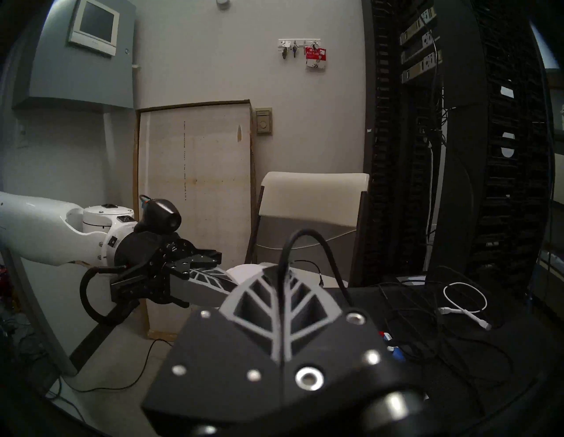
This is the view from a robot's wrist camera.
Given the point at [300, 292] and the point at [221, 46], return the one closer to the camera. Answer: point at [300, 292]
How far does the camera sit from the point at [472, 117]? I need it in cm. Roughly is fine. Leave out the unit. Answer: 38
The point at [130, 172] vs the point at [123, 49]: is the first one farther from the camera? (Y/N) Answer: Y
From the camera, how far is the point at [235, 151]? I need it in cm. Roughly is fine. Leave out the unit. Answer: 105
